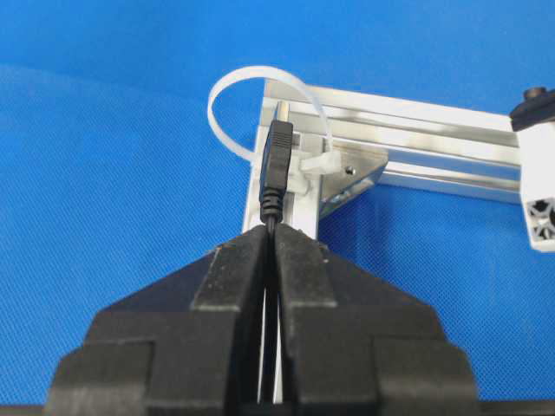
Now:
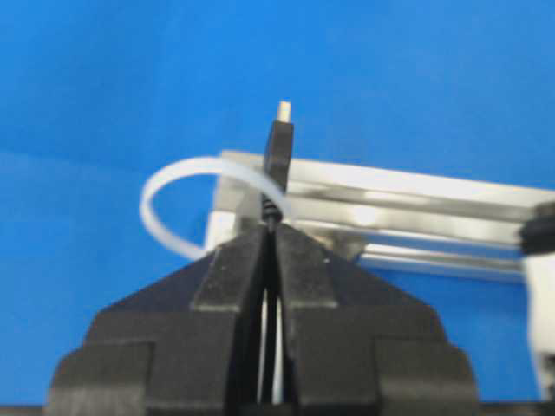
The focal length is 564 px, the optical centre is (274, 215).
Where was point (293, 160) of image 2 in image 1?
[326, 90]
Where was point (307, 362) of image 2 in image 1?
on the gripper
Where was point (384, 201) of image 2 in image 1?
[404, 125]
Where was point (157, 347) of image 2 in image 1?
on the gripper
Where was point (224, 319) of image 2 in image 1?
on the gripper
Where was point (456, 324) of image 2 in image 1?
[464, 237]
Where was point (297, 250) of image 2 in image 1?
on the gripper
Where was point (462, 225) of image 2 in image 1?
[472, 147]
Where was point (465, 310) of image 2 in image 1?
[472, 226]
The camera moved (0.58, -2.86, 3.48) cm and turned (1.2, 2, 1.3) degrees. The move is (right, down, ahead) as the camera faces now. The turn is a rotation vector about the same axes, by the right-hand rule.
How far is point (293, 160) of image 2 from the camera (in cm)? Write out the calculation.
In image 1: (326, 90)
Lens distortion: small
Corrected for the turn = (326, 90) rotated by (-1.2, -2, -1.3) degrees = (303, 102)
Disparity in y = 102 − 160 = -58 px
Pixels from centre = 102 − 215 = -113 px
Depth = (focal length × move down − pixels from centre × move ahead) / disparity = (564 × (-2.86) − (-113) × 3.48) / (-58) = (-1613.04 − (-393.24)) / (-58) = -1219.8 / (-58) = 21.0 cm
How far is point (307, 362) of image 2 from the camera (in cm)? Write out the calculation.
In image 1: it moves with the camera, so can't triangulate
Depth by eye ≈ 8.1 cm
